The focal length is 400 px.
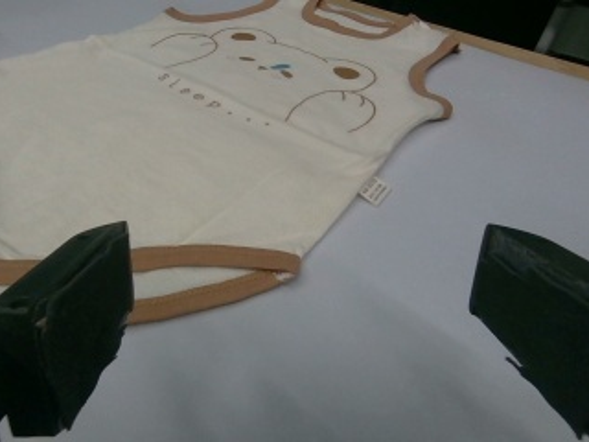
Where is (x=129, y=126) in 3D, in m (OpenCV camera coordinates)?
(-0.105, -0.060, 0.246)

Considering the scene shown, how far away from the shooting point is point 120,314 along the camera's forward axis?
0.08 metres

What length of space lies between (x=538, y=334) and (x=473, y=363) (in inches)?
3.44

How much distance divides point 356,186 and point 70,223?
0.15 meters

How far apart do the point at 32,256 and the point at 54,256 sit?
0.390 feet

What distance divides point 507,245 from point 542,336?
0.02 metres

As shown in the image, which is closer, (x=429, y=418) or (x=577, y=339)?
(x=577, y=339)

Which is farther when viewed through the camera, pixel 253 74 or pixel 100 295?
pixel 253 74

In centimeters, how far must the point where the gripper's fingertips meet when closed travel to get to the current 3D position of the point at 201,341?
6.3

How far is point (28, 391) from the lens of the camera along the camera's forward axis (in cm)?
5.7

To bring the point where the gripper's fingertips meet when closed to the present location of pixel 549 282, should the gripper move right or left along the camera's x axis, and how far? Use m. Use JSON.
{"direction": "right", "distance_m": 0.045}

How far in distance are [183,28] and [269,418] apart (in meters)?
0.36

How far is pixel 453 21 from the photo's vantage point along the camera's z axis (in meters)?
2.04

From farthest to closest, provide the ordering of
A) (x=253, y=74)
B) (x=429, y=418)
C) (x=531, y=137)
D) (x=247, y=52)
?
1. (x=247, y=52)
2. (x=253, y=74)
3. (x=531, y=137)
4. (x=429, y=418)

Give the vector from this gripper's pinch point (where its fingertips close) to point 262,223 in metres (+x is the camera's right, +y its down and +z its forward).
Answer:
(-0.015, -0.005, 0.081)

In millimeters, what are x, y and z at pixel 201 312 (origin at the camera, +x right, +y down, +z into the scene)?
(-37, 36, 157)

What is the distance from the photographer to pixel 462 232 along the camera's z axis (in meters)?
0.20

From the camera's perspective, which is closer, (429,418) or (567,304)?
(567,304)

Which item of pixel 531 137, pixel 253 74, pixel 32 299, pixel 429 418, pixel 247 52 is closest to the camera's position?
pixel 32 299

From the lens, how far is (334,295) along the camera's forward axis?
0.17m

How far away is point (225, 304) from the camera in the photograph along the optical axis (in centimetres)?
16.1

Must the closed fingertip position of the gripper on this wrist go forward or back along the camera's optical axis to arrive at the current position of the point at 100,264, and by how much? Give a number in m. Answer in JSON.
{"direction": "back", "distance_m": 0.040}

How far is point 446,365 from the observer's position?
0.15 metres

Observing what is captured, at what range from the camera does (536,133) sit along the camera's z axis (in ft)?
0.93

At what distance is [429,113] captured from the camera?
0.28 meters

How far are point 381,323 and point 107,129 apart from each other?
0.644 feet

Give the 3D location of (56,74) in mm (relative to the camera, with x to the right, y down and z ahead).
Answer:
(-181, -112, 288)
